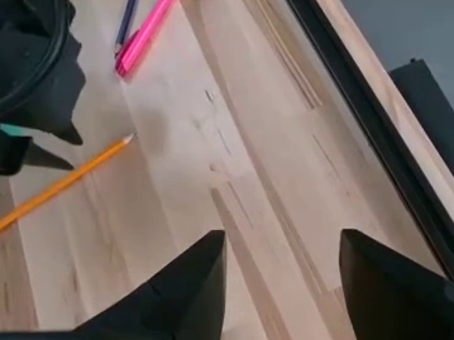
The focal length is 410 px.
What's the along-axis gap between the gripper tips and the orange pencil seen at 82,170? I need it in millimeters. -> 268mm
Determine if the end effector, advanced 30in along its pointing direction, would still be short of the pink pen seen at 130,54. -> No
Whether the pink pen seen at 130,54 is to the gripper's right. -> No
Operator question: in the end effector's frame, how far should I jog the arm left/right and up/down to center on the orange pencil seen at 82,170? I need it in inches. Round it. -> Left by 7in, then down by 3in
